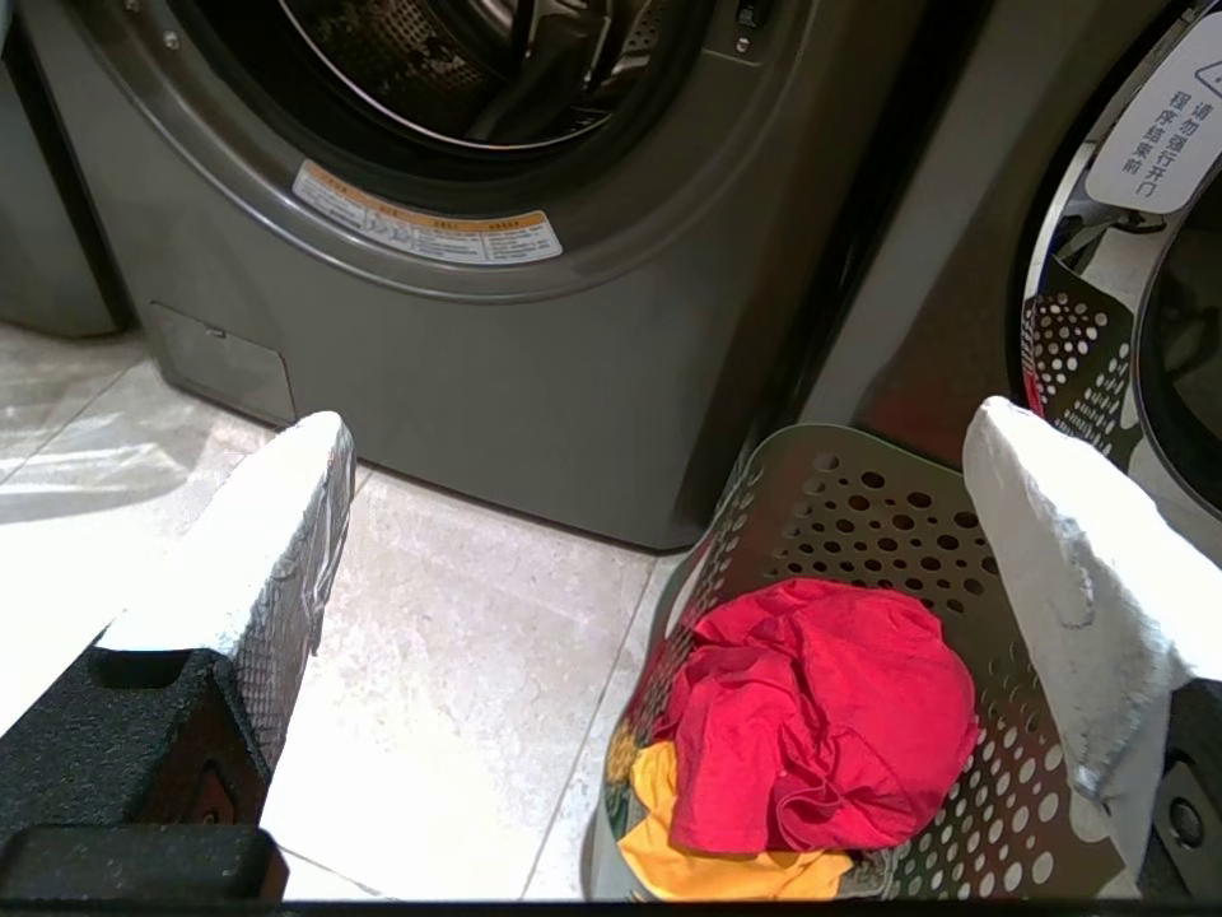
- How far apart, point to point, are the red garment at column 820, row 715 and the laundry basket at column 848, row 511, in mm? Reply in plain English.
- Going straight from the red garment at column 820, row 715 to the laundry basket at column 848, row 511 covers 167 millimetres.
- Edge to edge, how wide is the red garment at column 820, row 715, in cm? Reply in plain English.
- The red garment at column 820, row 715 is approximately 25.3 centimetres in width.
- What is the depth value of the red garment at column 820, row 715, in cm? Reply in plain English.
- Seen from the camera, the red garment at column 820, row 715 lies at a depth of 65.0 centimetres.
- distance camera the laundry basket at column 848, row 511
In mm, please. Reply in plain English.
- Measured from the camera, the laundry basket at column 848, row 511 is 692 millimetres away.
